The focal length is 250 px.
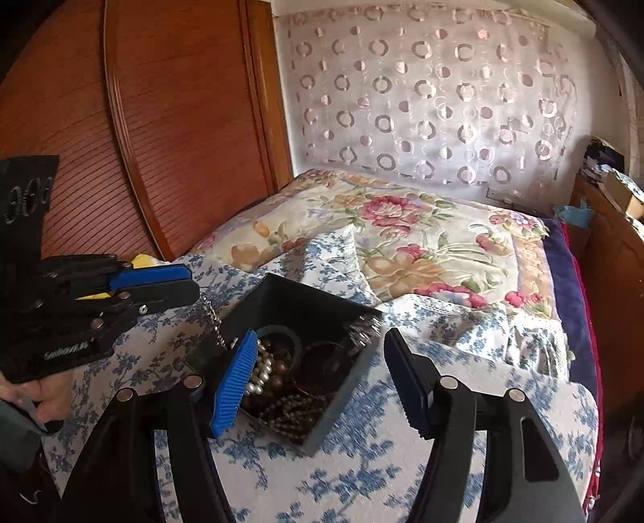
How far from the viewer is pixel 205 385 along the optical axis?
74mm

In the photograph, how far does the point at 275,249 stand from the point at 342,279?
1.024 feet

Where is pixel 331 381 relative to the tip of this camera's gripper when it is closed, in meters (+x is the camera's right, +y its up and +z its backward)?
(0.008, -0.059, -0.071)

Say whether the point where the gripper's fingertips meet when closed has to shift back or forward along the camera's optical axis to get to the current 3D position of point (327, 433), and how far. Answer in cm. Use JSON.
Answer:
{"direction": "forward", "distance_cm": 3.8}

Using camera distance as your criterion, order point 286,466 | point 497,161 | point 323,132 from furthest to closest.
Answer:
point 323,132 > point 497,161 > point 286,466

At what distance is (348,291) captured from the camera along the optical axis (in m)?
0.631

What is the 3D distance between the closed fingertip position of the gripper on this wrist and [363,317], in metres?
0.080

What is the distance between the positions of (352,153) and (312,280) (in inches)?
64.71

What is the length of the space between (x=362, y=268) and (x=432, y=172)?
1.417m

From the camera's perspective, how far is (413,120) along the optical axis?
149.3 centimetres

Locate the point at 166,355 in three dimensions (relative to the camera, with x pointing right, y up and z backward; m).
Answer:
(-0.191, -0.103, -0.250)

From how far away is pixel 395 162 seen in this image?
1.782 m

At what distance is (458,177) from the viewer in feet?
5.216

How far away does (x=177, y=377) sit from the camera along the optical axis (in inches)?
8.89

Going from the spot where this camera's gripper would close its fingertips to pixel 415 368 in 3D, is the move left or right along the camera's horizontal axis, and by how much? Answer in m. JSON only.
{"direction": "right", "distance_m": 0.034}

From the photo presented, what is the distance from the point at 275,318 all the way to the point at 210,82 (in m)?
1.076

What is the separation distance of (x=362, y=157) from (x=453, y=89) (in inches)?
37.61

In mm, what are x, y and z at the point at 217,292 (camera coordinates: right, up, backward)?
(-145, -29, -328)

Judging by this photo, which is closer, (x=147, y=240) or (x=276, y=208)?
(x=147, y=240)

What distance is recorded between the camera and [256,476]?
0.484ft

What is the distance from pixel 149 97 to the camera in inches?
21.79

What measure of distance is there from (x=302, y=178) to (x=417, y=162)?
99.8 centimetres

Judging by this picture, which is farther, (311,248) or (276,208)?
(276,208)

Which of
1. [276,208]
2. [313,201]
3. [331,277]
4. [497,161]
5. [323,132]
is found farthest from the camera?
[323,132]

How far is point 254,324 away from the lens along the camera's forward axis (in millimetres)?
249

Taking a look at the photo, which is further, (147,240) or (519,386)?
(147,240)

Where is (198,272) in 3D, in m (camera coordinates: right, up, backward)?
(-0.200, -0.001, -0.369)
